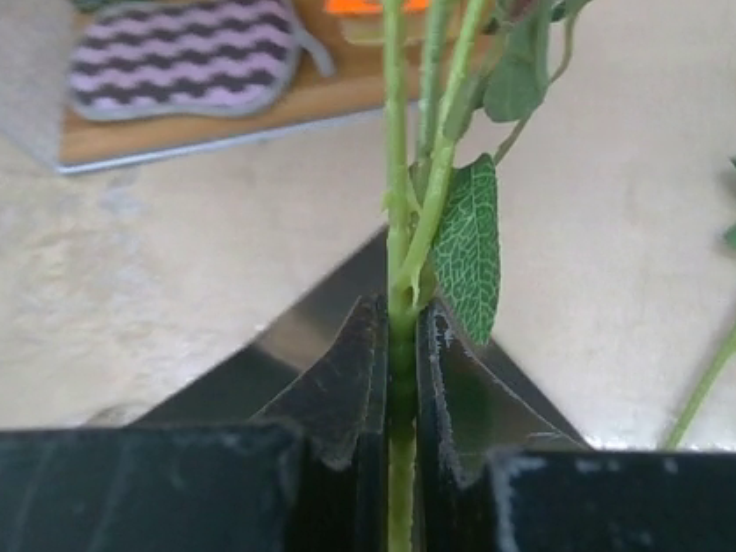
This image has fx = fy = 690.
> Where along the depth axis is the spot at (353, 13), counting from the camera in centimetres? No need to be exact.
38 cm.
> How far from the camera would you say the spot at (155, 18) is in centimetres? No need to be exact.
44 cm.
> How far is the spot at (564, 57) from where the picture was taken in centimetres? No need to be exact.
39 cm.
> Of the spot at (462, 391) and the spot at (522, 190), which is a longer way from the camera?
The spot at (522, 190).
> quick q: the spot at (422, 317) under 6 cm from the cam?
Nope.
